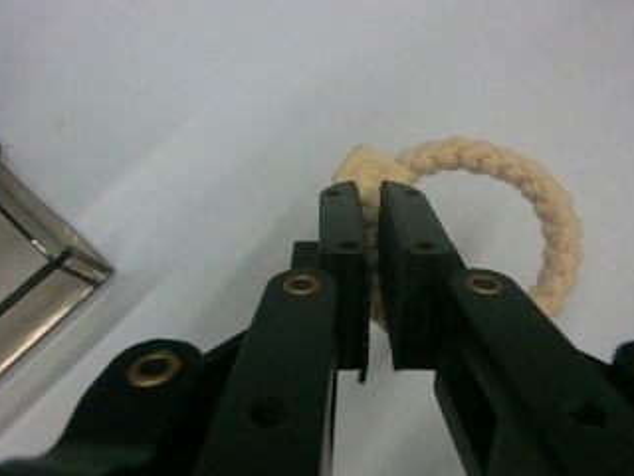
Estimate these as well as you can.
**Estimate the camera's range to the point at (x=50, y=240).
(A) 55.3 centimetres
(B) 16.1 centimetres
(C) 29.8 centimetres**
B

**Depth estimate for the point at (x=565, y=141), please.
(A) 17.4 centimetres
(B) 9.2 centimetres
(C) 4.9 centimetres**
A

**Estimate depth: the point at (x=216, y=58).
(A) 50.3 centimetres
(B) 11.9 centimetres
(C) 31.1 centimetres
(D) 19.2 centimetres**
D

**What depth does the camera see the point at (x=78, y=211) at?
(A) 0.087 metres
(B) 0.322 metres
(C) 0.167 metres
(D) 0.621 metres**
C

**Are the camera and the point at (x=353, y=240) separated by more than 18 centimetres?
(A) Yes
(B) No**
B

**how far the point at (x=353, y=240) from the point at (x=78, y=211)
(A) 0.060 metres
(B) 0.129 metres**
B

